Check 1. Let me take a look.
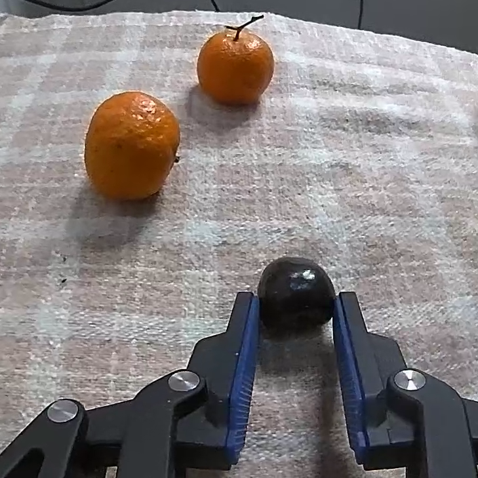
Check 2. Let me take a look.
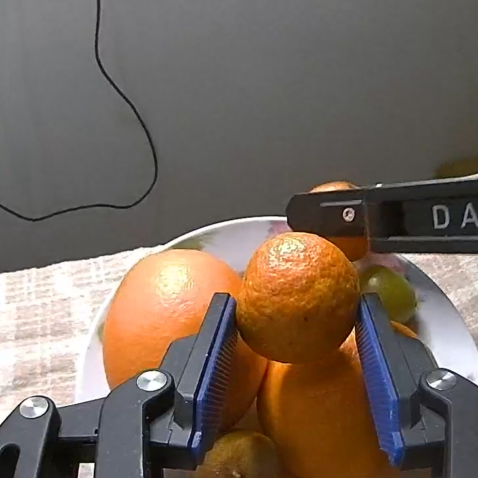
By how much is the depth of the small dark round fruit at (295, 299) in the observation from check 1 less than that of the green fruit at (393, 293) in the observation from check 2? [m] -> 0.060 m
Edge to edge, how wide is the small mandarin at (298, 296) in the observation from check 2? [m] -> 0.033 m
